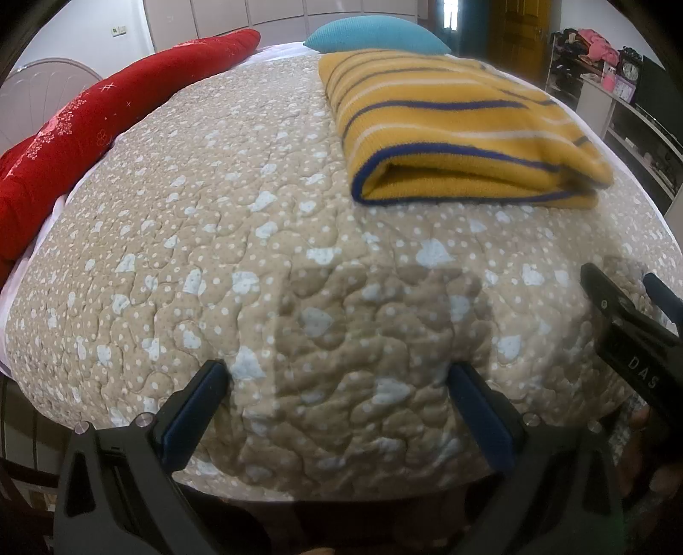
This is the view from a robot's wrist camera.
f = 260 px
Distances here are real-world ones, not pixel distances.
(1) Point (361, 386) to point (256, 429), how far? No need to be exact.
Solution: approx. 45 mm
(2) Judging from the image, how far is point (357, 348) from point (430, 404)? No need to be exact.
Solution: approx. 37 mm
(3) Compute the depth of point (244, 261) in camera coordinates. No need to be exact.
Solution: approx. 121 mm
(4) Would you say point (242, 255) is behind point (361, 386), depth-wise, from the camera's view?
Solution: yes
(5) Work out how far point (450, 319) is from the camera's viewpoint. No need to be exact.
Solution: approx. 103 mm
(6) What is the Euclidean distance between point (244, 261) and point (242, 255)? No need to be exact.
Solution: approx. 5 mm
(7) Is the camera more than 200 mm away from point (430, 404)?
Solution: no
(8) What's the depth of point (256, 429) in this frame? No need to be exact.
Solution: approx. 88 mm
